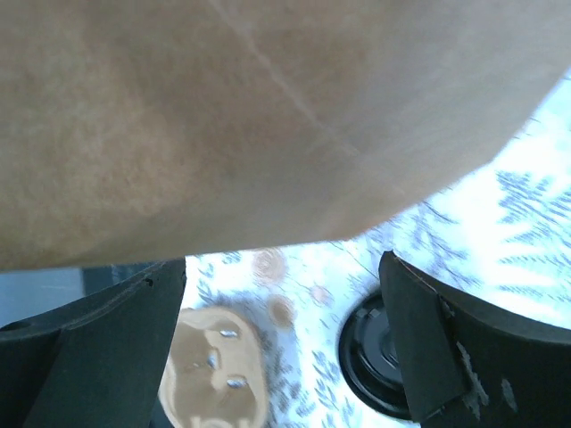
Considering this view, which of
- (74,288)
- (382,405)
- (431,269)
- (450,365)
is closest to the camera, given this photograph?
(450,365)

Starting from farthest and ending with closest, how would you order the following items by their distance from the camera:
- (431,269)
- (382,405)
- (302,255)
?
(302,255)
(431,269)
(382,405)

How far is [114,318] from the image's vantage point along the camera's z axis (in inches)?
3.45

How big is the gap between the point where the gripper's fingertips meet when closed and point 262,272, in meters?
0.17

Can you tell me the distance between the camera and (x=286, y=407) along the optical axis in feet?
0.97

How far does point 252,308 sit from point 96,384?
238mm

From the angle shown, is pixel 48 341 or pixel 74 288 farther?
pixel 74 288

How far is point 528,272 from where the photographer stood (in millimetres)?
231

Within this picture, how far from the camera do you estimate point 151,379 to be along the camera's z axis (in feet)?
0.37

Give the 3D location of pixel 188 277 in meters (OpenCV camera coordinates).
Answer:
(-0.095, 0.059, 0.343)

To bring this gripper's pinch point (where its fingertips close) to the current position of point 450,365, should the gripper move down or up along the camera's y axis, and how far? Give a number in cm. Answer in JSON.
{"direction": "down", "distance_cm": 1.7}

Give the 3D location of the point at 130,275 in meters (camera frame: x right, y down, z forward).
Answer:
(-0.167, 0.062, 0.376)

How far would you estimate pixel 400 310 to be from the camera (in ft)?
0.40

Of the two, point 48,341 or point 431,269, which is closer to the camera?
point 48,341

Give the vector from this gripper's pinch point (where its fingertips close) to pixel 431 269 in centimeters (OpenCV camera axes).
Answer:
(10.8, 1.9, 10.6)

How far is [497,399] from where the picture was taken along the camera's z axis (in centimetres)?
6.7

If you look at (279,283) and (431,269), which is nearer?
(431,269)

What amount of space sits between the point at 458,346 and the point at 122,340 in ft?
0.28

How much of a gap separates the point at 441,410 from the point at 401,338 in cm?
3.2

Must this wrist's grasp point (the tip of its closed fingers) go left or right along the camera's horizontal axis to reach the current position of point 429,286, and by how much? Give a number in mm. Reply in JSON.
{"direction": "right", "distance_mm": 45}

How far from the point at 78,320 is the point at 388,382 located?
8.76 inches

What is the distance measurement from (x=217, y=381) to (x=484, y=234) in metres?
0.26

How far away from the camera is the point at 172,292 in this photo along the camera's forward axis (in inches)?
5.16

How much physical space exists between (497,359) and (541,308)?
20.7 centimetres

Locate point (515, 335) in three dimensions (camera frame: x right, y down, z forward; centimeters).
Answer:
(4.4, 2.3, 6.6)

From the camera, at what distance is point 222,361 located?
32.3cm

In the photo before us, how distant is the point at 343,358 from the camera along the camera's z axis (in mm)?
237
